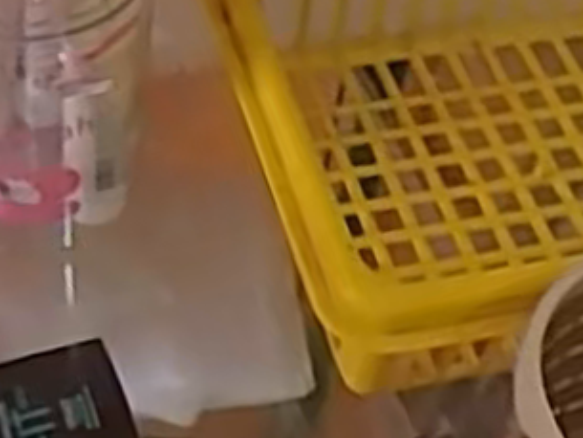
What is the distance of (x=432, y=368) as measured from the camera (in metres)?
0.504

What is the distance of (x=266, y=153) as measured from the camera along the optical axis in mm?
493

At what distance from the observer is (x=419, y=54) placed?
2.044ft

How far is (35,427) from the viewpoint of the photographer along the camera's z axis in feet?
1.930

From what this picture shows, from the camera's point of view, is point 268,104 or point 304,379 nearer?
point 268,104

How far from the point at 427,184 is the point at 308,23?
91 mm

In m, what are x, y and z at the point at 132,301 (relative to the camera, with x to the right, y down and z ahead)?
(-0.087, 0.045, 0.757)

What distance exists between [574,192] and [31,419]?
0.805ft

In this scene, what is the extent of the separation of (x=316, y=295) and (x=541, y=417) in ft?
0.281

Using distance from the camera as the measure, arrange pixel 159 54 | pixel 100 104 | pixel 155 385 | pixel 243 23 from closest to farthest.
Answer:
pixel 100 104
pixel 243 23
pixel 159 54
pixel 155 385

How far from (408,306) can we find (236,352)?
327mm

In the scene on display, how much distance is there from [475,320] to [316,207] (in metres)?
0.063

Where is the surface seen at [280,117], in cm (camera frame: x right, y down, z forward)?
(-0.4, -3.6, 49.9)

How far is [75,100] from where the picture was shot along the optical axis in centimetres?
46.9

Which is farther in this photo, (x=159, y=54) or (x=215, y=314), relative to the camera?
(x=215, y=314)

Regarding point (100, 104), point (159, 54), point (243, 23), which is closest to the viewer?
point (100, 104)

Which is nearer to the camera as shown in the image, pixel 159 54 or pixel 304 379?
pixel 159 54

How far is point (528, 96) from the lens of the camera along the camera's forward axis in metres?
0.611

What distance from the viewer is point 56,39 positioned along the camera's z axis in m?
0.448

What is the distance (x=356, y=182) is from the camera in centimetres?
56.8

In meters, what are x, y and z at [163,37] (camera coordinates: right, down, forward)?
(-0.053, -0.076, 0.575)

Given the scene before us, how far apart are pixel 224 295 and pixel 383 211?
21.9cm

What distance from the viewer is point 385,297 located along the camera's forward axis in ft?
1.448
